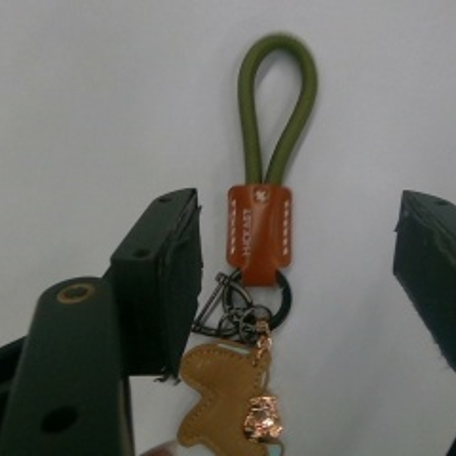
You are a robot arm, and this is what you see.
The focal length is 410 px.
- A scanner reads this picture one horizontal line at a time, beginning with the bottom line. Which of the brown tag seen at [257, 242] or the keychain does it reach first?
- The keychain.
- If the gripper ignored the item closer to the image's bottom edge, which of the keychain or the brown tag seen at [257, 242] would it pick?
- The brown tag.
